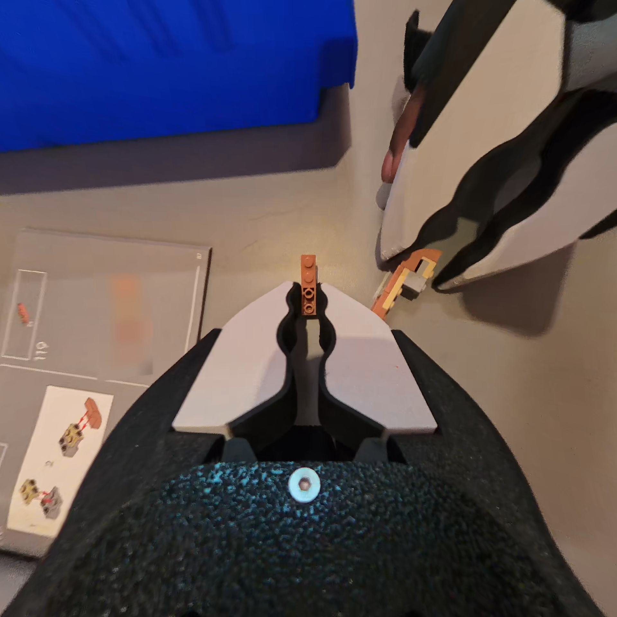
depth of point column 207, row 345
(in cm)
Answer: 8.6
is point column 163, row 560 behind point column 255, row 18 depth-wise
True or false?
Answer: False.
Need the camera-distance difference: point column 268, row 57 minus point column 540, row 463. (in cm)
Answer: -2.1
